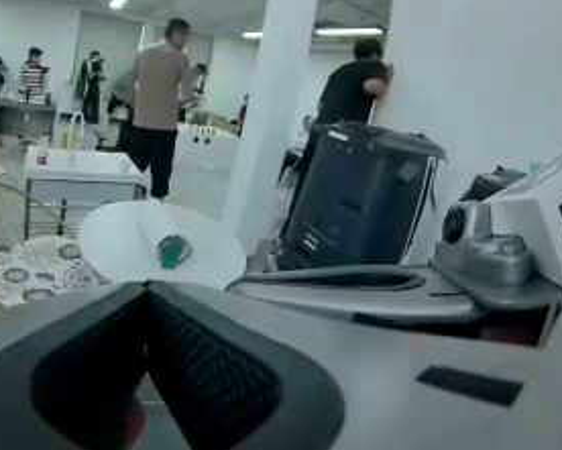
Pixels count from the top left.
Query: How long would a straight line from the spot at pixel 282,43 to the spot at pixel 9,15 be (m)? Number only.
Result: 5.14
Query: How long would a straight line from the spot at pixel 74,64 to the spot at pixel 5,11 be (m)? Number only.
Result: 1.65
Query: How long would a straight line from the spot at pixel 131,33 to the spot at pixel 143,269 be (m)? Number only.
Result: 5.66
Query: If you measured from the camera, would the spot at pixel 143,269 or the spot at pixel 74,64 be closer?
Result: spot at pixel 143,269
